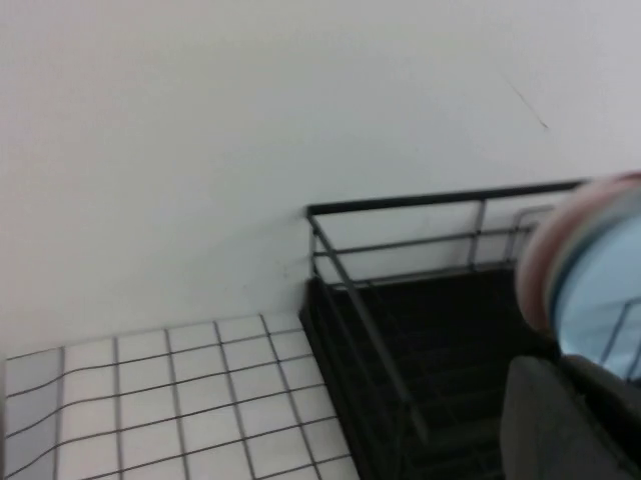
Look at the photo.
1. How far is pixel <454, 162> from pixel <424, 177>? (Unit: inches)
1.3 in.
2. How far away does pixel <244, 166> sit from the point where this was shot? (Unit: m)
0.524 m.
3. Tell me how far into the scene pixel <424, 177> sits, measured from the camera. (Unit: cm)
58.8 cm.
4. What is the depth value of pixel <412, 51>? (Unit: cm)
50.9 cm.
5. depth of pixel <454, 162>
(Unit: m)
0.589 m.
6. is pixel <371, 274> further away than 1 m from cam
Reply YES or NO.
NO.
